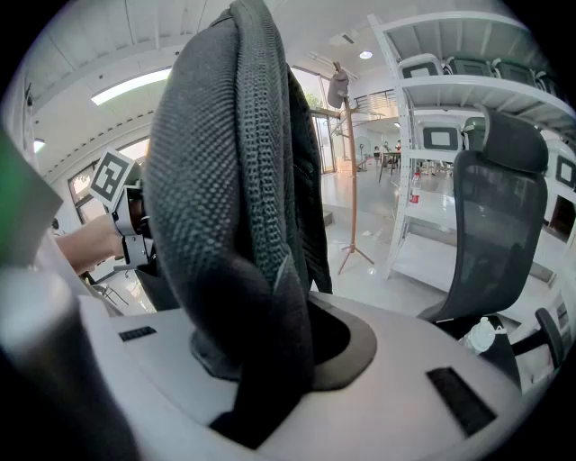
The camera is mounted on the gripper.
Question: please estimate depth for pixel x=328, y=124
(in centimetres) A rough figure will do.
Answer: 484 centimetres

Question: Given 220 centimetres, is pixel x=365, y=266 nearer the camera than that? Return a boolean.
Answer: True

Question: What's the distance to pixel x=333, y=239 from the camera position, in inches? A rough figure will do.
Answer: 69 inches

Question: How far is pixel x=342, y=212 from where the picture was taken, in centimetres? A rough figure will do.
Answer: 193 centimetres

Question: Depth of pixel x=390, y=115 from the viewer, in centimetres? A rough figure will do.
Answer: 342 centimetres

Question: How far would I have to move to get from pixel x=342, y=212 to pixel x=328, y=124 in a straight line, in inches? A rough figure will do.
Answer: 200 inches

